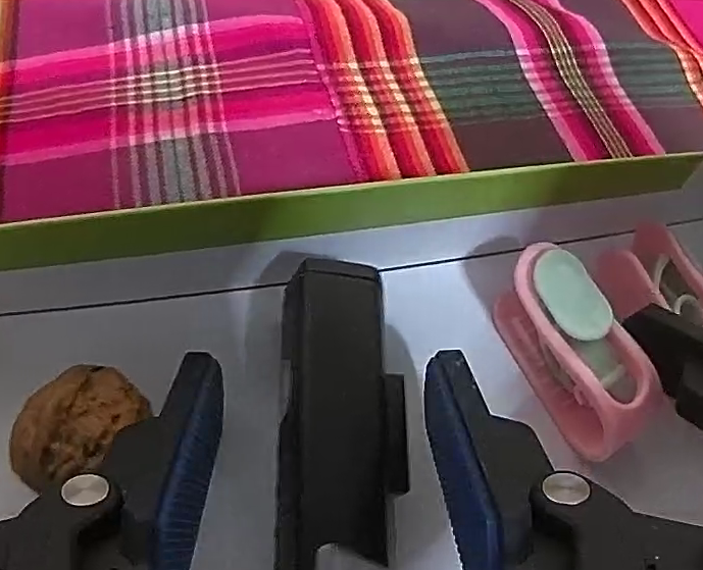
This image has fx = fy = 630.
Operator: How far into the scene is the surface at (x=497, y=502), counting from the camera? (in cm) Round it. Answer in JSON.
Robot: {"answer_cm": 8}
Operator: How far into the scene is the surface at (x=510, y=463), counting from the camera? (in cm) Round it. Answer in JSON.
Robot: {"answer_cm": 9}
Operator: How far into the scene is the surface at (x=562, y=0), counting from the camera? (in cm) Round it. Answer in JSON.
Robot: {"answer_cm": 23}
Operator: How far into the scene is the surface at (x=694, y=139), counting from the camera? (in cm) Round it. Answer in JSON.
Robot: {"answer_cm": 20}
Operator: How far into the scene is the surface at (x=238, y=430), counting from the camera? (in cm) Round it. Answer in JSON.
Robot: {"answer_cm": 13}
